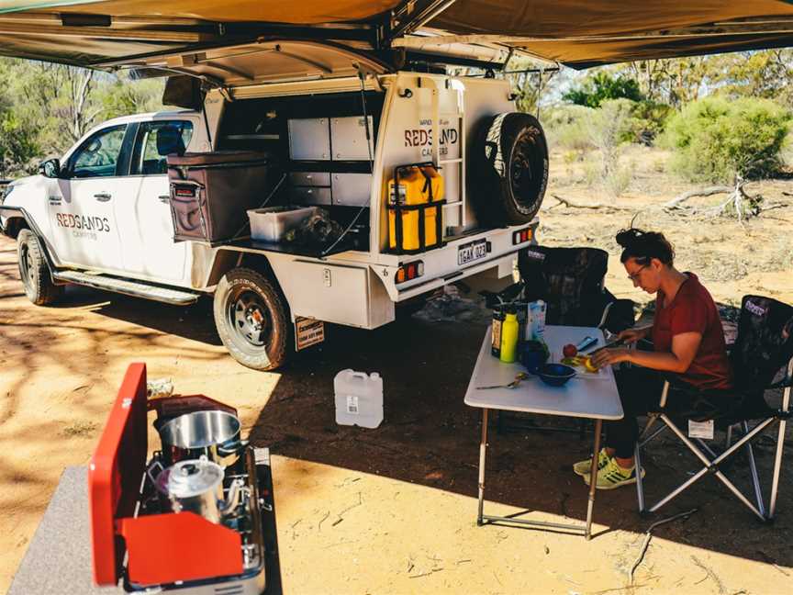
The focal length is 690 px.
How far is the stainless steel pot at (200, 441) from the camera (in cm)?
293.9
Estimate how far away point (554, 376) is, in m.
3.441
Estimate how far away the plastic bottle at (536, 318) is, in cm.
387.3
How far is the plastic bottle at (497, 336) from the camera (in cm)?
377.5
